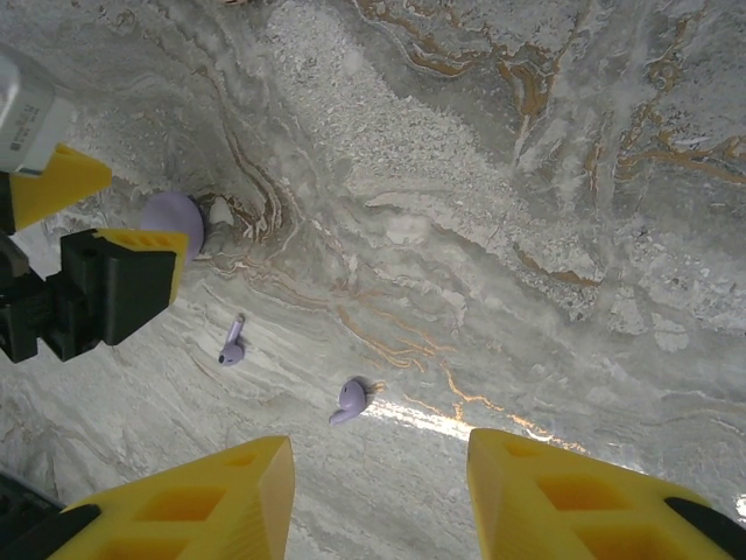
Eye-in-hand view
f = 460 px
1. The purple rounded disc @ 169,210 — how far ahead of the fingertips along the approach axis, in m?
Approximately 0.213 meters.
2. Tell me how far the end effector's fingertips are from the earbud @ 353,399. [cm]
Something like 16.0 centimeters.
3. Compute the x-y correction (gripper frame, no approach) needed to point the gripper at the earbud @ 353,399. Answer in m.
Shift 0.013 meters left and 0.096 meters down.
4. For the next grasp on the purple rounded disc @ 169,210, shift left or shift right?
Pretty sure it's left.
